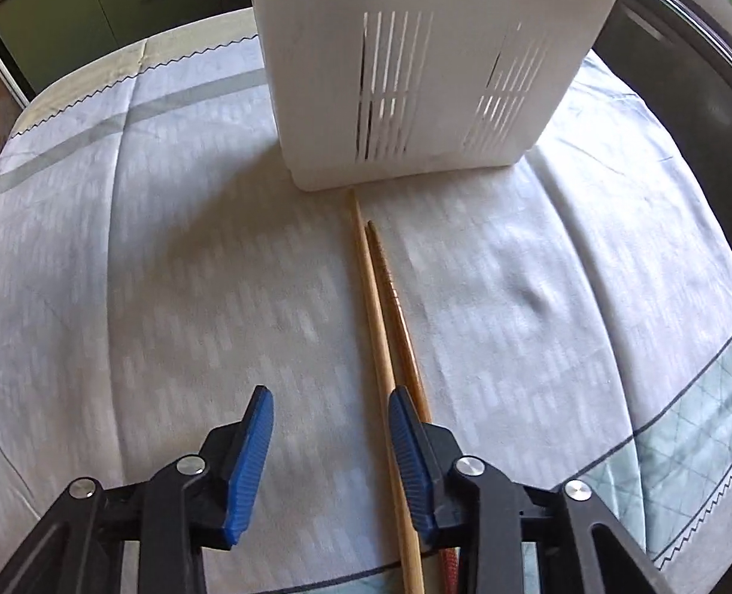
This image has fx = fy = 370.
Operator: Distance from the lighter chopstick at (378, 334) to the spot at pixel (298, 30)? I need it in cm. A rough figure will do. Leave out the unit.
Robot: 12
Operator: how far is the spot at pixel (84, 496) from the spot at pixel (529, 270) in real life
I need it in cm. A rough figure will do. Leave out the unit.
Robot: 19
Operator: I'd like to know the distance between the spot at pixel (222, 17) and the spot at pixel (124, 442). I need it in cm. A rough figure will do. Leave out the unit.
Robot: 35
Operator: Need depth of the spot at pixel (529, 270) from the camera. I need it in cm. A rough figure will do. Leave out the unit.
Robot: 17
Operator: How much distance lies between the spot at pixel (206, 447) and the spot at pixel (293, 187), point to point? I need it in cm. A rough figure will do. Leave out the unit.
Robot: 13
Operator: What's the distance from my viewpoint to the lighter chopstick at (378, 334)? I need it in cm. A rough figure will do. Leave out the unit.
Robot: 15
